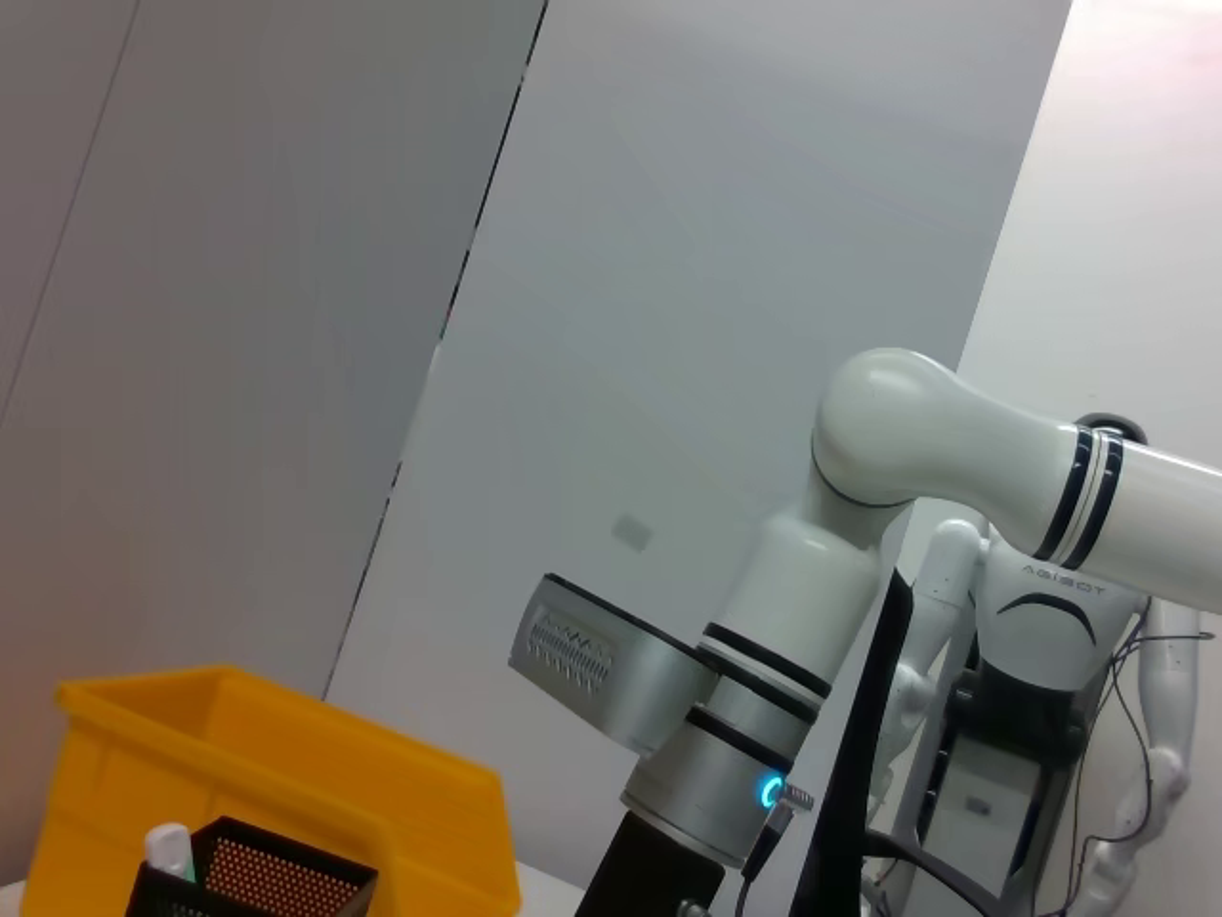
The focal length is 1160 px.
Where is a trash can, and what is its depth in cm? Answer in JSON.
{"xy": [289, 784], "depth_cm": 51.9}
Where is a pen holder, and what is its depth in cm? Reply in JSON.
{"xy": [251, 885], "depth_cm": 48.2}
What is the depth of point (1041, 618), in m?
2.235
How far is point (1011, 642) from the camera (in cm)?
227.6
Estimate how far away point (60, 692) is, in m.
0.547
